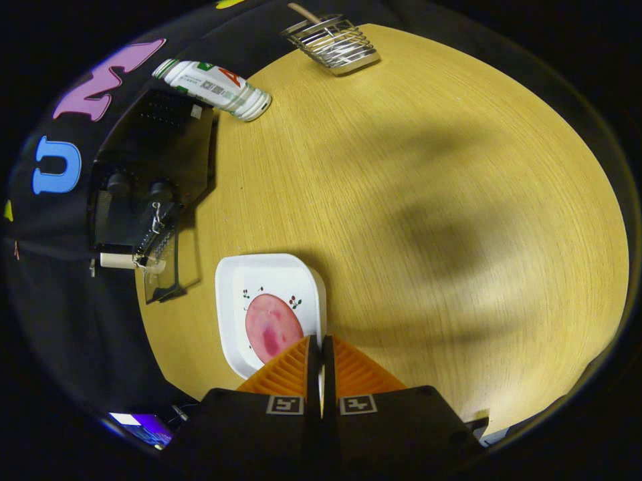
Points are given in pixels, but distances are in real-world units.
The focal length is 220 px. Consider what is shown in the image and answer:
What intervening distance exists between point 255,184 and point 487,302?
0.270 meters

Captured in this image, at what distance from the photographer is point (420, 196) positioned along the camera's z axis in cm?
14.9

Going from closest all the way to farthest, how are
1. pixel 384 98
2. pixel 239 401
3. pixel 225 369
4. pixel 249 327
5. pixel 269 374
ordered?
pixel 239 401
pixel 269 374
pixel 384 98
pixel 249 327
pixel 225 369

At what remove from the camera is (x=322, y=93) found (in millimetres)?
208

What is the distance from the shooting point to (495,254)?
0.382ft

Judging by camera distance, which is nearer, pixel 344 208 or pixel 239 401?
pixel 239 401

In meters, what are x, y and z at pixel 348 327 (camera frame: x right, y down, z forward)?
(0.023, 0.086, 0.176)

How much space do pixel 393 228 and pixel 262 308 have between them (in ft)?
0.483

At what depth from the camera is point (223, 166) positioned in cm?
29.8

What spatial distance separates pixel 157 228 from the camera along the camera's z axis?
297 millimetres

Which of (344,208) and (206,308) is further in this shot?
(206,308)

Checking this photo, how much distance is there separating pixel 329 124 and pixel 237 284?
8.71 inches

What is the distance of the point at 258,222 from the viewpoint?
0.787 feet

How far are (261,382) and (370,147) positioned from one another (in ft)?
0.681

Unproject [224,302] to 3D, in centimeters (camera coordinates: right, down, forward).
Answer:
(-11.0, 8.0, 22.2)

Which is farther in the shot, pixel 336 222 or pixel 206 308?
pixel 206 308

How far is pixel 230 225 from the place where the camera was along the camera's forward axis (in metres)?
0.270

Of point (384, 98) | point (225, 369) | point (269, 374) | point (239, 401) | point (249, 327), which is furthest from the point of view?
point (225, 369)

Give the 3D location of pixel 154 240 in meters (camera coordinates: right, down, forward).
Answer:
(-0.331, -0.005, 0.346)

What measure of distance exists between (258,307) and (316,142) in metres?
0.200

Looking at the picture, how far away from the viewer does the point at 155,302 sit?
1.492 feet

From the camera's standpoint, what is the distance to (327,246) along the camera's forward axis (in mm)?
190

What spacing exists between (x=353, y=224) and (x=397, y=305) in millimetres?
83
